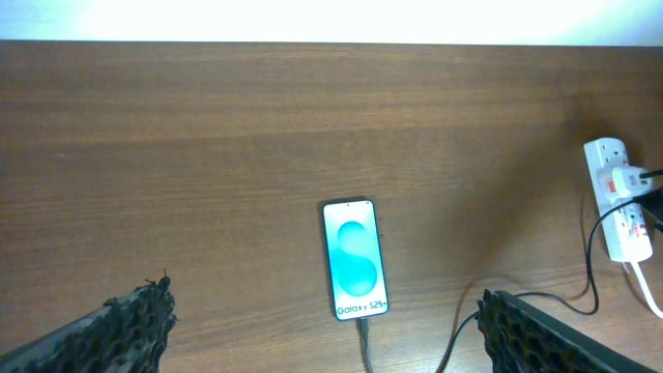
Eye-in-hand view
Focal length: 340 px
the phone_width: 7.5 centimetres.
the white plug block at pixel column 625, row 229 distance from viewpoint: 54.3 centimetres.
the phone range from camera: 47.8 centimetres.
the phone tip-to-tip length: 16.0 centimetres.
